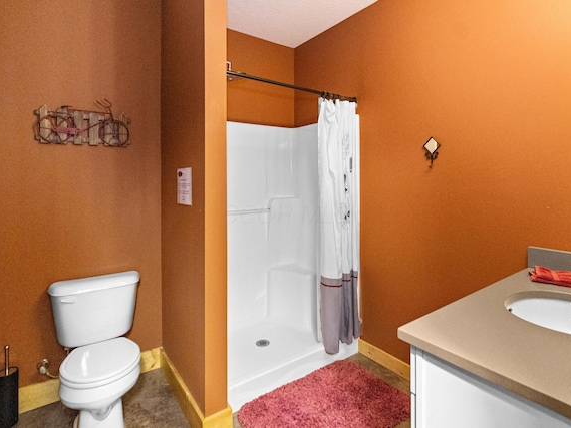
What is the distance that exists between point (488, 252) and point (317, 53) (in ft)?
6.86

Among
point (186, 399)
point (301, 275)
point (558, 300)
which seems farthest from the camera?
point (301, 275)

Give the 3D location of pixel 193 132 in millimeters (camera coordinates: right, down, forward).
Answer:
(-492, -432, 1701)

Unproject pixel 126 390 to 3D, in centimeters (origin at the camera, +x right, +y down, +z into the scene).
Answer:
(-80, 89, 162)

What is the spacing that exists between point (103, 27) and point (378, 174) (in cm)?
208

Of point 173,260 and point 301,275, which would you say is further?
point 301,275

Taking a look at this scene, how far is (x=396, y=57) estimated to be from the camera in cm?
212

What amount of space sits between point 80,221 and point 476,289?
2.42 metres

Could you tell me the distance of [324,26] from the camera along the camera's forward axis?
262 cm

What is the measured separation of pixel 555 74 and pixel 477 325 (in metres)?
1.29

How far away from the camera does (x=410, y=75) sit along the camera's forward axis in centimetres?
205

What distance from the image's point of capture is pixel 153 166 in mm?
2271

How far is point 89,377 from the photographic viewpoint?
5.02ft

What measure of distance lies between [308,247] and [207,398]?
1563 millimetres

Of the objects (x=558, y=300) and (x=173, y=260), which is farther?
(x=173, y=260)

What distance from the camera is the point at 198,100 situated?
5.33 feet

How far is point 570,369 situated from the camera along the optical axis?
68 centimetres

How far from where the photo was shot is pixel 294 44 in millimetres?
2980

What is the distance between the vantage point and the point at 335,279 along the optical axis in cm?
223

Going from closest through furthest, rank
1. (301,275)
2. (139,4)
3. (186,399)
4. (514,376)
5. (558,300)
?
(514,376) → (558,300) → (186,399) → (139,4) → (301,275)

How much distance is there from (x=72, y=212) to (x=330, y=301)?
5.84ft

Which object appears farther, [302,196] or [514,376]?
[302,196]

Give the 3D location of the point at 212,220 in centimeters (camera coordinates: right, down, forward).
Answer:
(-37, 3, 159)
